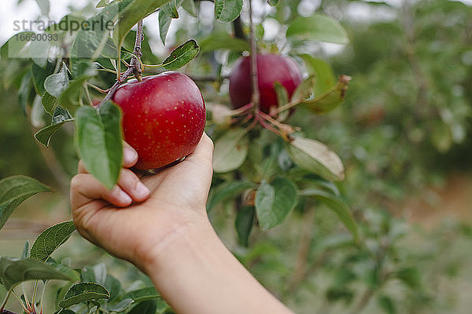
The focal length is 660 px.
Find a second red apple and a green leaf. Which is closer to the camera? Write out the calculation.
Second red apple: at (265, 79), depth ≈ 69.3 cm
Green leaf: at (101, 141), depth ≈ 42.7 cm
Depths: 42.7 < 69.3
Closer to the camera: green leaf
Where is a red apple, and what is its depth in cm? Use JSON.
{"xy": [161, 118], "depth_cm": 50.5}
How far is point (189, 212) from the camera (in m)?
0.524
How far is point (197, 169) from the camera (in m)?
0.551
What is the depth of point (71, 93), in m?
0.434
